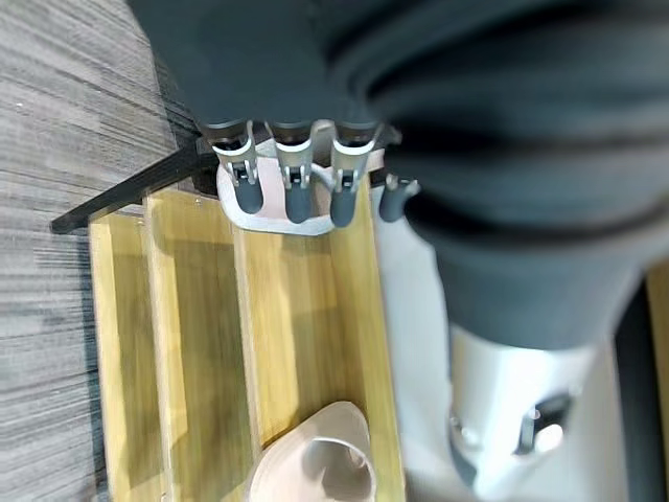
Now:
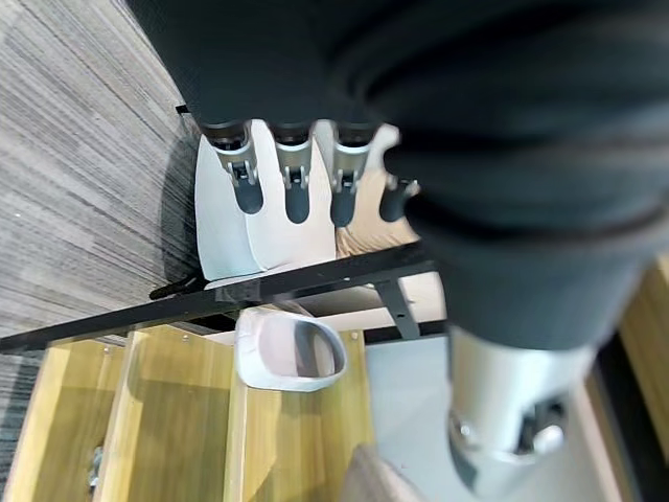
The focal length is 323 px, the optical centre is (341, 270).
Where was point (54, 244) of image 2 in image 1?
[65, 129]
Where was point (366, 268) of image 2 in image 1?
hidden
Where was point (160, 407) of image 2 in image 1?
[190, 261]
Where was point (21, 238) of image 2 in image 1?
[33, 128]
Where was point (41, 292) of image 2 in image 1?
[69, 178]
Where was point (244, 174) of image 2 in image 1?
on the gripper
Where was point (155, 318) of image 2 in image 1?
[155, 183]
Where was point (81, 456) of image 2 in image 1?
[148, 305]
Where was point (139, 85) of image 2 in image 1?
out of view
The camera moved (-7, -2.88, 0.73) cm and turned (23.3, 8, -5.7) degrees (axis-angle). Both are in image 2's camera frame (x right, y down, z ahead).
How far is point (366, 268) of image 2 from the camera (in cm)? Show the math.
Same point in image 1: hidden, so can't triangulate
Depth ≈ 31.2 cm
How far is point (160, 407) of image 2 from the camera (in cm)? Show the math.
Same point in image 1: (190, 261)
Lens distortion: small
Corrected for the turn = (190, 261) rotated by (-23.3, -8, 5.7) degrees = (112, 383)
Disparity in x = 112 − 160 = -48 px
Pixels from centre = 112 − 341 = -229 px
Depth = (focal length × move right − pixels from centre × move ahead) ÷ disparity = (323 × (-7) − (-229) × 0.73) ÷ (-48) = (-2261 − (-167.17)) ÷ (-48) = -2093.83 ÷ (-48) = 43.6 cm
